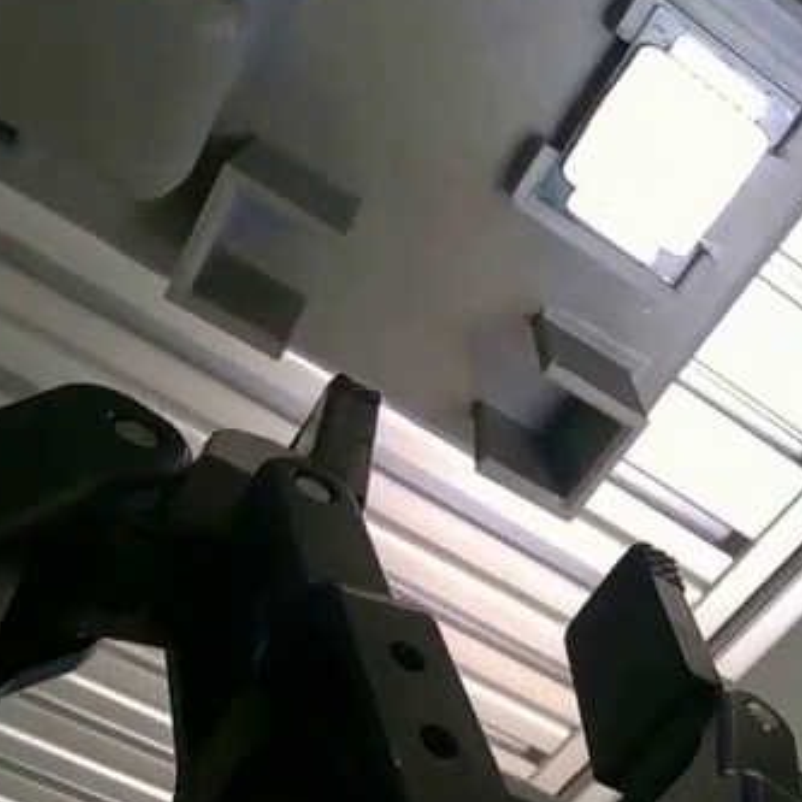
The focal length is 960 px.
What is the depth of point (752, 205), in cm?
26.3
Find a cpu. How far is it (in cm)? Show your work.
Pixel: (668, 131)
Edges: (602, 98), (734, 196)
Apparent size = sqrt((734 - 602)^2 + (196 - 98)^2) = 164 px
True size ≈ 4.3 cm
Distance from the camera = focal length * true size / apparent size = 960 * 4.3 / 164 = 25.2 cm
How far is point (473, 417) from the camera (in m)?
0.292
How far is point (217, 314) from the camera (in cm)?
24.2
